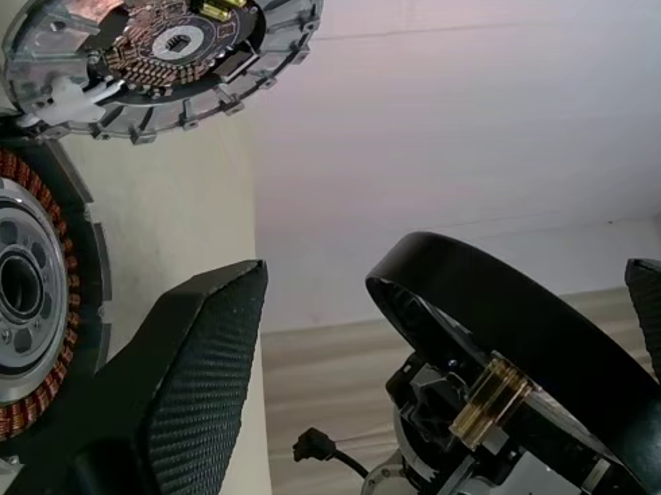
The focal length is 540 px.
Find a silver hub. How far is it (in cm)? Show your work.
Pixel: (7, 335)
Edges: (12, 181), (12, 401)
Size in pixels = 401 - 181 = 220 px
Real size ≈ 6.9 cm
Distance from the camera = focal length · real size / size in pixels = 540 · 6.9 / 220 = 16.9 cm
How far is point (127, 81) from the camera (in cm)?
15.0
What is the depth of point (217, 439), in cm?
7.7
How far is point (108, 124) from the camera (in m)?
0.161
